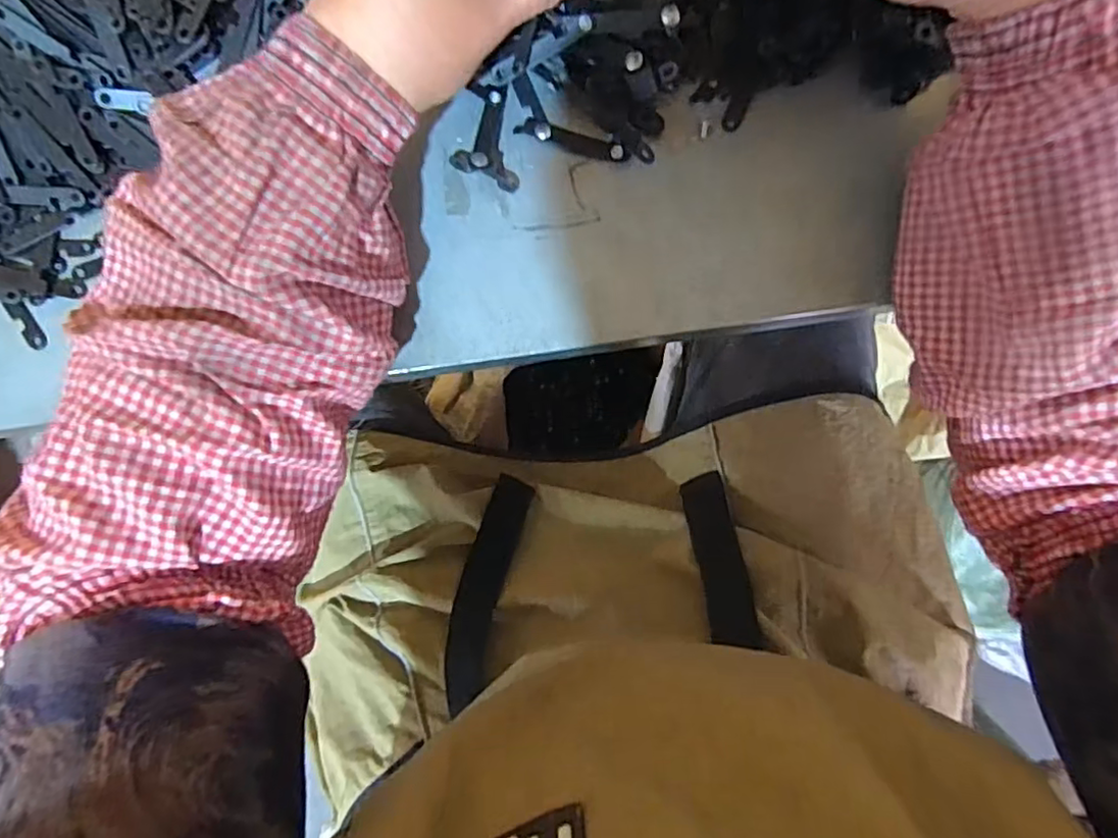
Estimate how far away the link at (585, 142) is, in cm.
30.1
